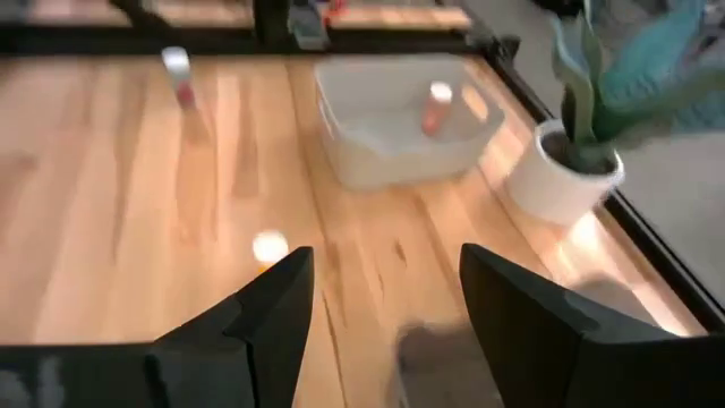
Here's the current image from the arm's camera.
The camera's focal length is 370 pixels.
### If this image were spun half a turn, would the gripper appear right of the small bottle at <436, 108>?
yes

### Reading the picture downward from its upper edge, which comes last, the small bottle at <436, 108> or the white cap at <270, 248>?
the white cap

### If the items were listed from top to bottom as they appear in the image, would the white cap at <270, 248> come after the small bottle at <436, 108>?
yes

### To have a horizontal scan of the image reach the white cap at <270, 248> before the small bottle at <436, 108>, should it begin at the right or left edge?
left

